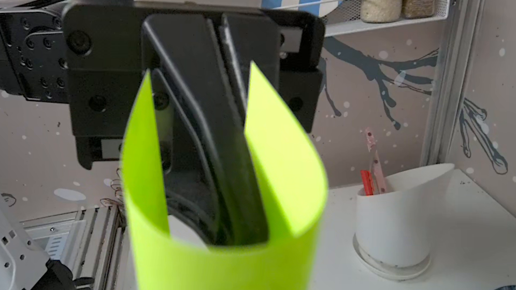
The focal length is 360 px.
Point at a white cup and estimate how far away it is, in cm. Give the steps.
Position in the image: (395, 225)
Opposite edges: (381, 275), (408, 170)
Size in the image = √((408 - 381)² + (275 - 170)²) = 108 px
Physical size ≈ 16.1 cm
Distance from the camera = focal length · physical size / size in the image = 360 · 16.1 / 108 = 53.7 cm
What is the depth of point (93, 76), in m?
0.135
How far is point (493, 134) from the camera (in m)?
0.683
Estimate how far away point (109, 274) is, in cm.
65.5
